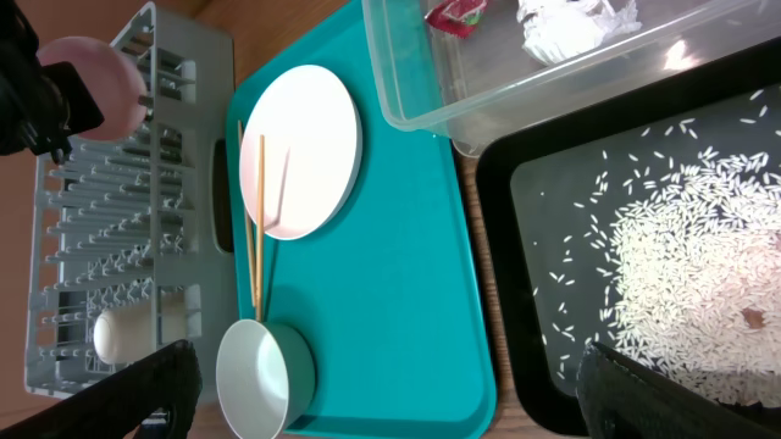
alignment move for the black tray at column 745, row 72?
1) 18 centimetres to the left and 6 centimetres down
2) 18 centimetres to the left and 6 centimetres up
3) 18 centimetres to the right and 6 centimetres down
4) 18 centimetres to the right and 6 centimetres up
4

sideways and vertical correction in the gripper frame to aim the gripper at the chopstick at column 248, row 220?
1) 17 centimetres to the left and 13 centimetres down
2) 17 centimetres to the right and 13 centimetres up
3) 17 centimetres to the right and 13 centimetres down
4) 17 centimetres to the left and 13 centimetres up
1

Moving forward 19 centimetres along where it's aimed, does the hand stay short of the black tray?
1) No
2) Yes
1

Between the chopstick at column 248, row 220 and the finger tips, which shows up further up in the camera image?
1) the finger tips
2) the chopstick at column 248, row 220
2

